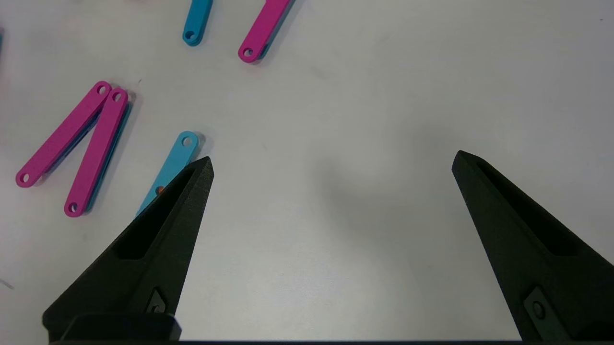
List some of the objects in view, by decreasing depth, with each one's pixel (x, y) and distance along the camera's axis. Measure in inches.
- magenta plastic strip: [53, 148]; 11.8 in
- magenta plastic strip: [110, 119]; 11.7 in
- magenta plastic strip: [255, 43]; 11.4 in
- blue plastic strip: [184, 149]; 11.0 in

